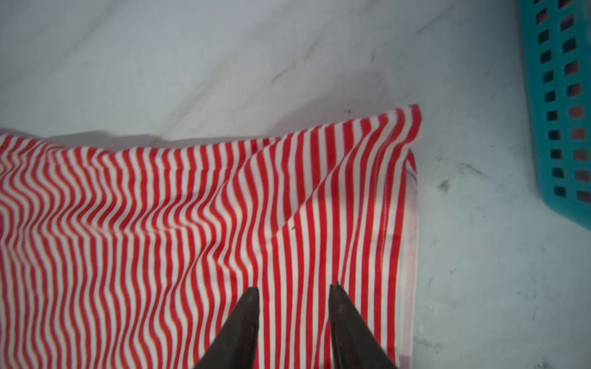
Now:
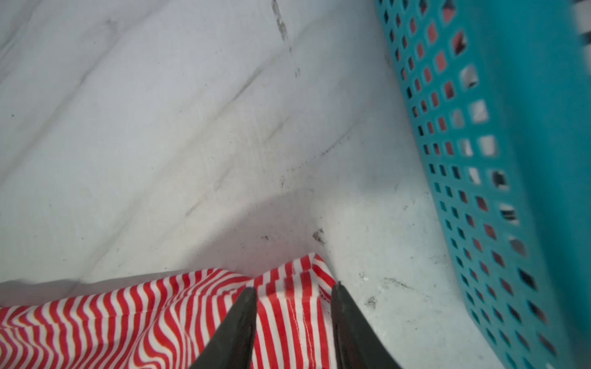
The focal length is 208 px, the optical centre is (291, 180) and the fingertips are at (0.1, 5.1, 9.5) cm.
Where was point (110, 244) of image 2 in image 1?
[193, 103]
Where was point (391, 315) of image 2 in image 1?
[461, 200]
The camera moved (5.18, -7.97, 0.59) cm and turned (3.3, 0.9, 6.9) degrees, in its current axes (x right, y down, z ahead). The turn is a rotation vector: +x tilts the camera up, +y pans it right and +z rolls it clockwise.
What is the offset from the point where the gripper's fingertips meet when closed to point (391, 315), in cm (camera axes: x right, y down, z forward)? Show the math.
In image 1: (461, 200)
Lens distortion: small
Corrected for the turn = (461, 200) rotated by (-3.3, -0.9, -6.9) degrees = (458, 192)
Disparity in y = 192 − 315 = -123 px
Pixels from centre = 192 − 180 = 12 px
Depth = (focal length × move down − pixels from centre × move ahead) / disparity = (208 × (-7.97) − 12 × 0.59) / (-123) = (-1657.76 − 7.08) / (-123) = -1664.84 / (-123) = 13.5 cm
Right of the camera ≈ 6.5 cm
Down from the camera ≈ 8.1 cm
From the fingertips = (right, down, depth) − fingertips = (6.5, 8.1, 13.5) − (0.1, 5.1, 9.5) = (6.4, 3.0, 4.0) cm
If I closed now, would that point be between the fingertips? no
